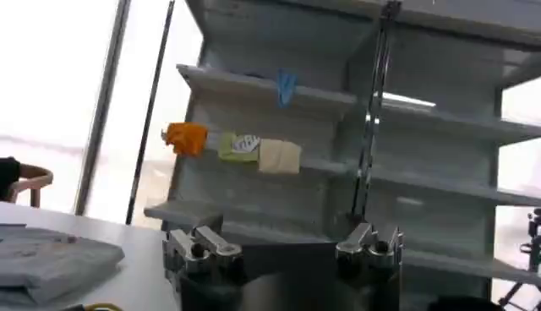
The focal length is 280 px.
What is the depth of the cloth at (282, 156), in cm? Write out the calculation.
True span: about 18.4 cm
Edges: (260, 155), (299, 158)
Apparent span = sqrt((299 - 260)^2 + (158 - 155)^2) = 39 px
Distance = focal length * true span / apparent span = 280 * 18.4 / 39 = 132.1 cm
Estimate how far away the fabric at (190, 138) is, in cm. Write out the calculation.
True span: about 19.4 cm
Edges: (165, 135), (206, 141)
Apparent span = sqrt((206 - 165)^2 + (141 - 135)^2) = 41 px
Distance = focal length * true span / apparent span = 280 * 19.4 / 41 = 132.5 cm
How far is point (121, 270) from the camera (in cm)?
48.0
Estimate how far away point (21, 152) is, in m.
1.959
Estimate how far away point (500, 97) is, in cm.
129.4
